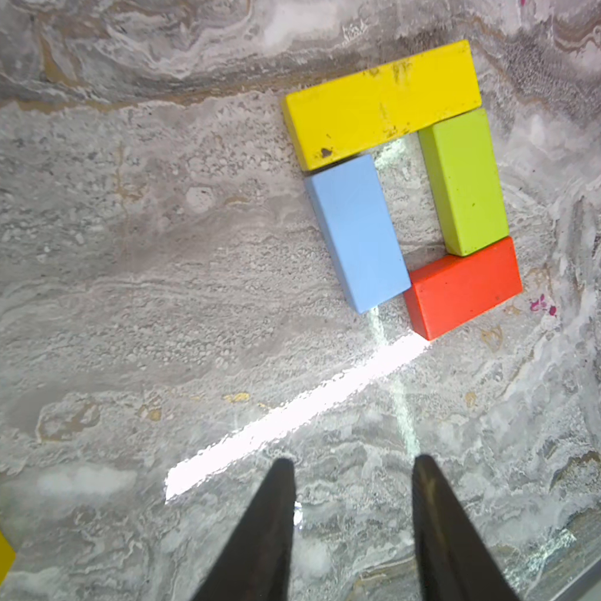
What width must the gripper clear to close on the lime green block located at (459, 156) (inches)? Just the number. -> 1.3
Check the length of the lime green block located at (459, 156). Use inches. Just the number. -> 2.3
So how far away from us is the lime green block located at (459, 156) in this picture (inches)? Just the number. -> 7.3
